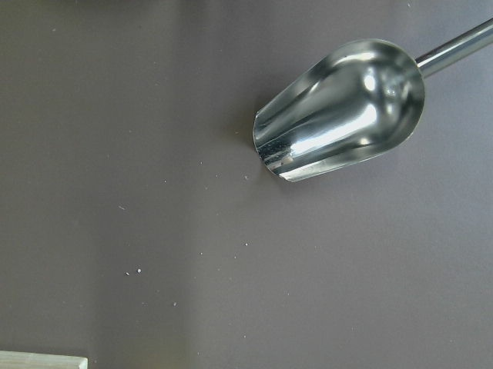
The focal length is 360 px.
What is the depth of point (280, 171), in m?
0.329
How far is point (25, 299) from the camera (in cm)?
33.0
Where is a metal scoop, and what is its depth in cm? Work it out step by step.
Location: (353, 107)
Edge pixels: (345, 44), (409, 134)
Size in pixels = sqrt((409 - 345)^2 + (134 - 44)^2) = 110 px
Physical size ≈ 9.4 cm
Depth = focal length * physical size / size in pixels = 360 * 9.4 / 110 = 30.8 cm
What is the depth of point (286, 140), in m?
0.321
